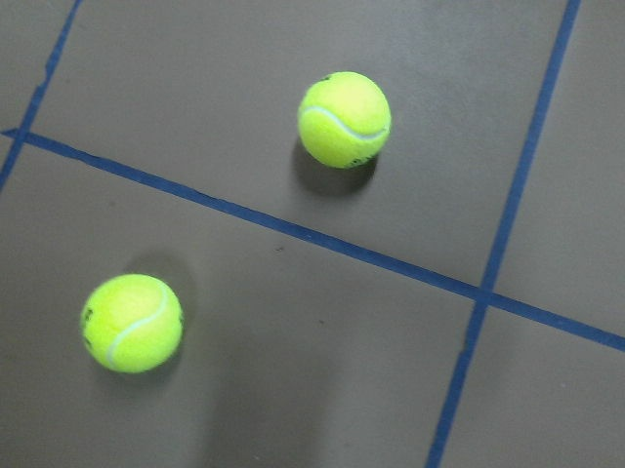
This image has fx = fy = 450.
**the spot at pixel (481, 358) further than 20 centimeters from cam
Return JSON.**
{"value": true}

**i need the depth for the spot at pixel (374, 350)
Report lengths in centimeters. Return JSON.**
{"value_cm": 33.6}

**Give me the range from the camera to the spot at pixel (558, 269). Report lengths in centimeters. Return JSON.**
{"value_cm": 33.3}

